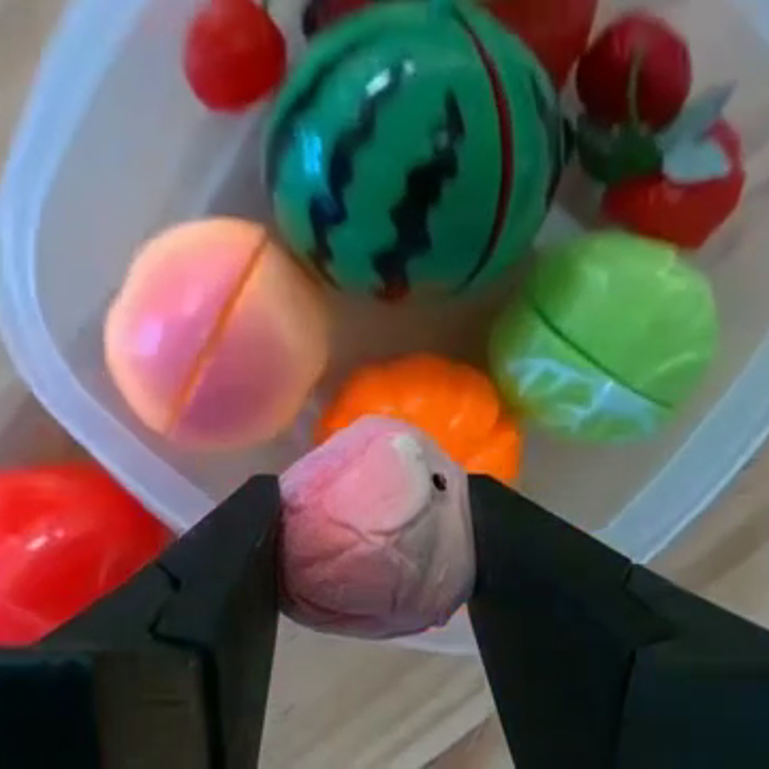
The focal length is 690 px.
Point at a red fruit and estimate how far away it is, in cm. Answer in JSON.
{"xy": [41, 550], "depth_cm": 16.3}
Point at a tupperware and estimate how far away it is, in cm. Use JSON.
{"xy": [65, 159], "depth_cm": 18.2}
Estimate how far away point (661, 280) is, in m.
0.15
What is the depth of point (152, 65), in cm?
17.8
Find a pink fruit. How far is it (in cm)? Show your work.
Location: (366, 526)
Edges: (373, 417), (381, 637)
Apparent size = √((381 − 373)² + (637 − 417)²) = 220 px
Physical size ≈ 3.1 cm
Distance from the camera = focal length × physical size / apparent size = 690 × 3.1 / 220 = 9.7 cm
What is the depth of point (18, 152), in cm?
18.1
